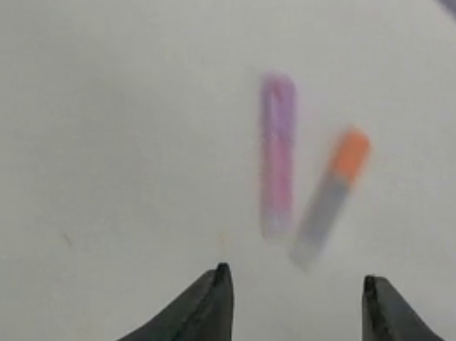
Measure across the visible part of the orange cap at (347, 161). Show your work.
Real size ≈ 4.1 cm
Edges: (340, 177), (362, 133)
Size in the image = √((362 − 340)² + (177 − 133)²) = 49 px
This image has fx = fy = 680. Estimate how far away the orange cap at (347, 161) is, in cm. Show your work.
Depth = focal length × real size ÷ size in the image = 680 × 4.1 ÷ 49 = 56.9 cm
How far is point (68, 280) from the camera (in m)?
0.401
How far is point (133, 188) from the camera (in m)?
0.431
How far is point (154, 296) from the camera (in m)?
0.438
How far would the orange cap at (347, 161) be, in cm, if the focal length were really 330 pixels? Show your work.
Depth = focal length × real size ÷ size in the image = 330 × 4.1 ÷ 49 = 27.6 cm
